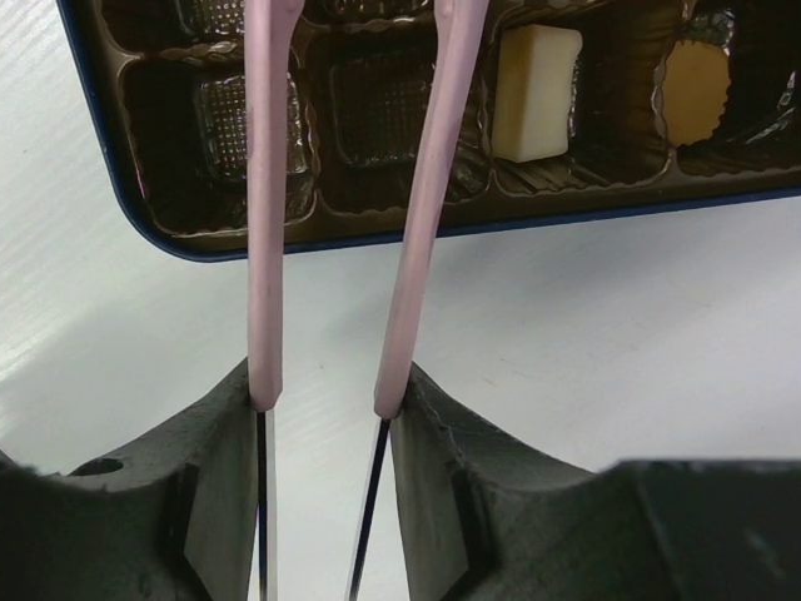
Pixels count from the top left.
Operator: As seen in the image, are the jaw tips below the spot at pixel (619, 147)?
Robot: Yes.
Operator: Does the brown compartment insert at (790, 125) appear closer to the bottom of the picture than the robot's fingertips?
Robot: No.
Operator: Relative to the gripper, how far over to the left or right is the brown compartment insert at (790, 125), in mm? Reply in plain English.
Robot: Lining my fingers up with the brown compartment insert at (790, 125) takes a sideways move of 123 mm to the right.
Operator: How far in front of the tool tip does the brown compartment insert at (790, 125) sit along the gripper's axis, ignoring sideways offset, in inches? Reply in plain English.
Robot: In the gripper's forward direction, the gap from the tips to the brown compartment insert at (790, 125) measures 1.8 in.
